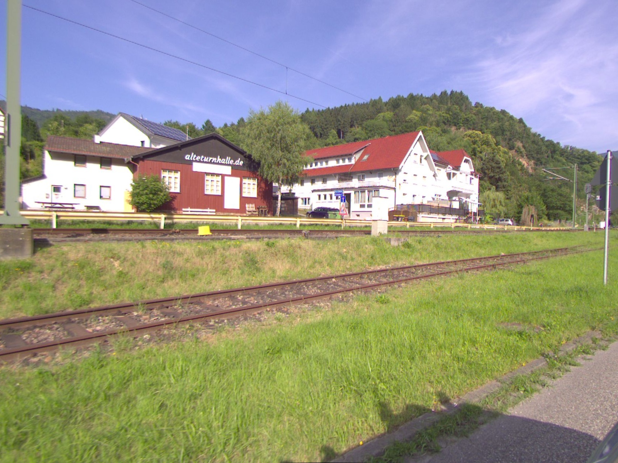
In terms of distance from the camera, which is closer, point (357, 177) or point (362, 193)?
point (362, 193)

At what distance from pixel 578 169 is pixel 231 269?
46808mm

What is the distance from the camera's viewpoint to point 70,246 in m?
8.51

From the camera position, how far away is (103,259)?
8330 mm

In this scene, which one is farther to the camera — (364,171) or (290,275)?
(364,171)

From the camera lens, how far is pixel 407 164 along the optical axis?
48291mm

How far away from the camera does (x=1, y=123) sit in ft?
173

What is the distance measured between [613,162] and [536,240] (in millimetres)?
21799

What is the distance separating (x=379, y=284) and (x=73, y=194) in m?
35.2

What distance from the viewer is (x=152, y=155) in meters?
34.6

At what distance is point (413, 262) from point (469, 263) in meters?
2.67

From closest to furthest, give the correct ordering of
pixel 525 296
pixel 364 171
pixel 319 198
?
pixel 525 296 → pixel 364 171 → pixel 319 198

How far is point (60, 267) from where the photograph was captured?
764 cm

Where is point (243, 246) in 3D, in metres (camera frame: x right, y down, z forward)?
(-1.84, 0.40, 10.85)

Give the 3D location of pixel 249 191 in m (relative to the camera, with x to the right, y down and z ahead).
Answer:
(-6.05, -3.96, 39.49)

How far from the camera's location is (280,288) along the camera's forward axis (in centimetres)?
881

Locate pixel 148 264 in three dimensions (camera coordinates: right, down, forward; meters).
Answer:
(-3.54, 0.69, 8.63)

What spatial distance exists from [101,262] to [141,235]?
191 cm

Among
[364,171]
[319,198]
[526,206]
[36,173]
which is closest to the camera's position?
[36,173]

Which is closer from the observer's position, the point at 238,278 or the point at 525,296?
the point at 525,296

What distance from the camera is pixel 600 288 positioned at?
814cm

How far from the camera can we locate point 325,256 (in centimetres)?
1210

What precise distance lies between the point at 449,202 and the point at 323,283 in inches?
1753
